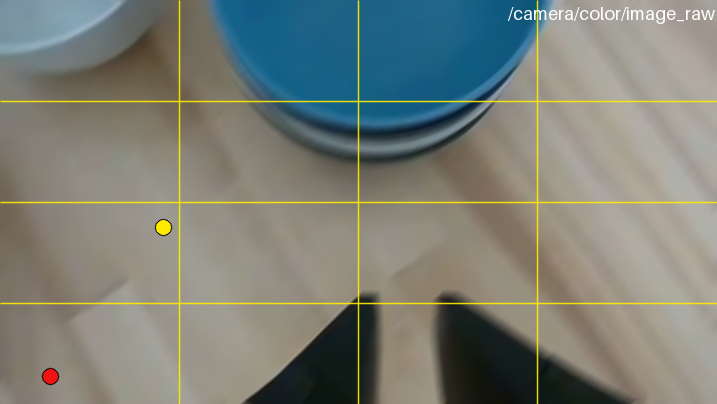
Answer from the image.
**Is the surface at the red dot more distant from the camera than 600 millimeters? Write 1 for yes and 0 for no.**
0

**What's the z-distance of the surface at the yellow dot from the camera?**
~320 millimeters

